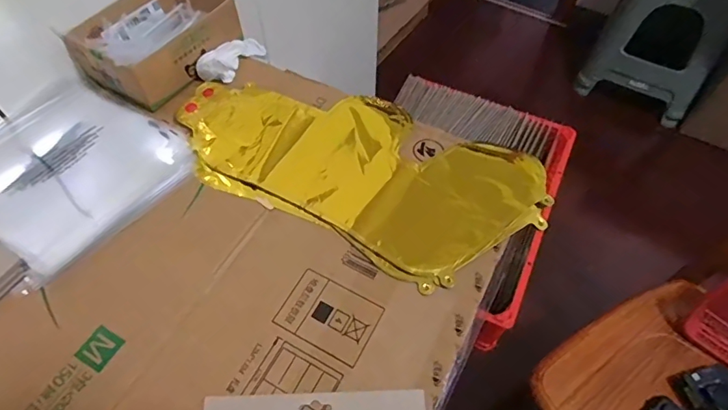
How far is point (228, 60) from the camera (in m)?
0.624
